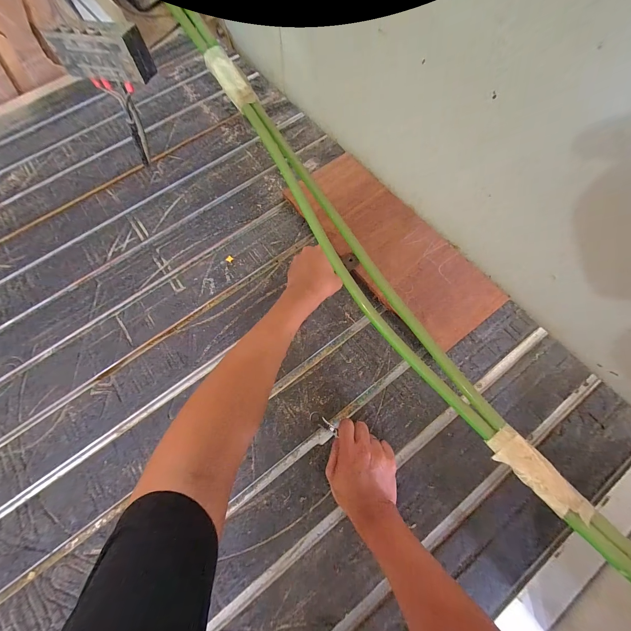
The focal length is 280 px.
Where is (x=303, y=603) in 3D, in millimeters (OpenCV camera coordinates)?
(-16, 380, 369)

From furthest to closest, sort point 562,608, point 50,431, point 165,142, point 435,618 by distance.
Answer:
point 165,142
point 50,431
point 562,608
point 435,618

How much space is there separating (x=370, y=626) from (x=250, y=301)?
1.618 feet

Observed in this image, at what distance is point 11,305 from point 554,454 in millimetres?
978

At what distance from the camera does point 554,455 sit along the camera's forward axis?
421 millimetres

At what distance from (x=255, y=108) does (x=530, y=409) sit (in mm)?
548

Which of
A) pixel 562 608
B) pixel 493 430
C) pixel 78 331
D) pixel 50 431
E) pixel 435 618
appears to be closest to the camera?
pixel 493 430

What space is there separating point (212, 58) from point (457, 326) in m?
0.462

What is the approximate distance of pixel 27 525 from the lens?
1.349 ft

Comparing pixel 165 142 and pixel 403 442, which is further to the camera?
pixel 165 142

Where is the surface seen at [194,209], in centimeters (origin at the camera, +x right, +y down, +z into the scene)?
(-26.5, -23.2, 61.0)

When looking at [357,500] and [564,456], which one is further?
[564,456]

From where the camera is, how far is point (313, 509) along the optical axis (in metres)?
0.406

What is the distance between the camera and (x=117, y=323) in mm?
521

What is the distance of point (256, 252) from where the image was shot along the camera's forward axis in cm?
55.5

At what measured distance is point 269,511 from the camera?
0.405 metres

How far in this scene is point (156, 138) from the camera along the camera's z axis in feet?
2.270

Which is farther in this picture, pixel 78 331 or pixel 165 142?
pixel 165 142

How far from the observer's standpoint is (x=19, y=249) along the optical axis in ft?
1.928

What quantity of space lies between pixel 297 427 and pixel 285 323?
7.54 inches

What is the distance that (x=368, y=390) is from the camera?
46.7cm

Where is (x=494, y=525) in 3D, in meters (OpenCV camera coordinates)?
(0.244, 0.287, 0.384)

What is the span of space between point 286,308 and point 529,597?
48.6cm
